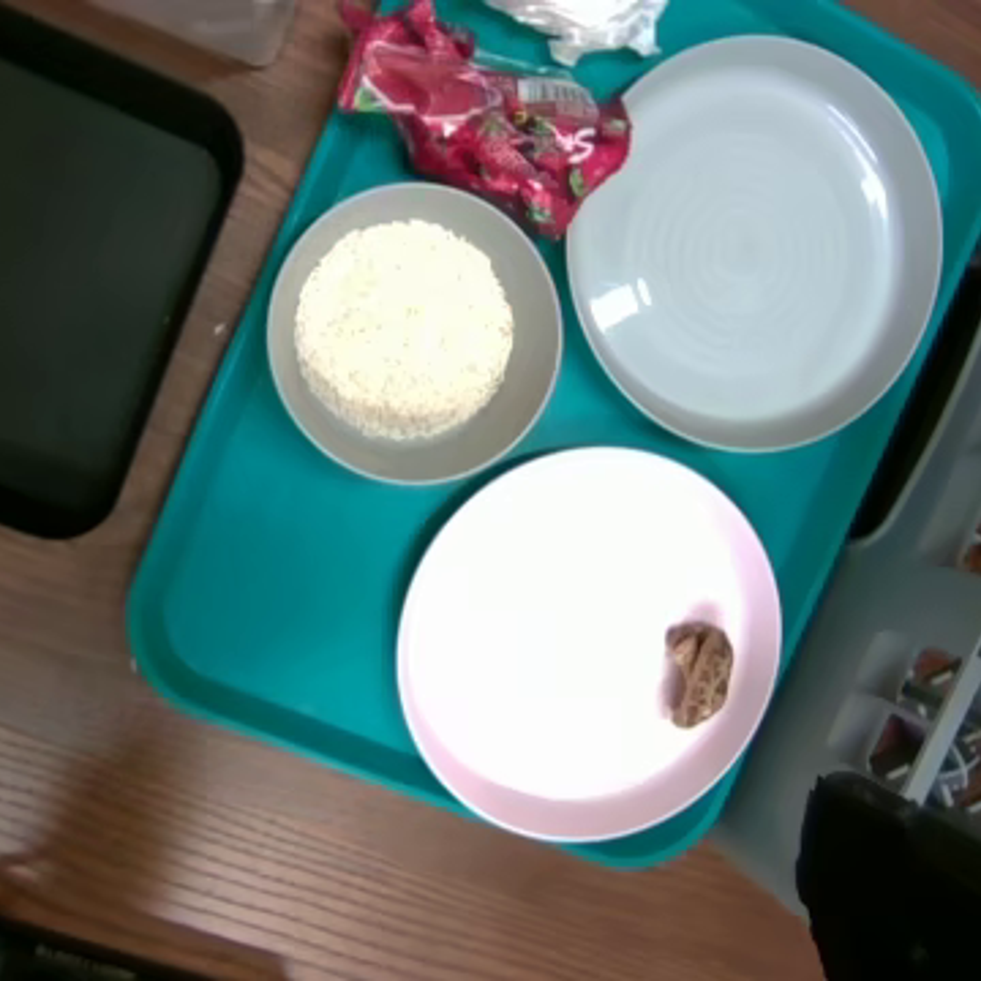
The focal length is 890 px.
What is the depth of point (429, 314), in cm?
38.7
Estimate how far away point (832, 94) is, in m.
0.41
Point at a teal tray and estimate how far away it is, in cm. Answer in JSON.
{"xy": [287, 540], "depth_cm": 40.2}
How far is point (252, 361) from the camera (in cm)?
38.9
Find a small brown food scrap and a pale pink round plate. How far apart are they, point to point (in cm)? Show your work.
Small brown food scrap: pixel (698, 649), depth ≈ 42.4 cm
Pale pink round plate: pixel (603, 546), depth ≈ 41.9 cm
Offset in the image plane ≈ 6.9 cm
Depth offset = 42.4 - 41.9 = 0.5 cm
Total distance = √(offset in the image plane² + depth offset²) = √(6.9² + 0.5²) = 6.9 cm
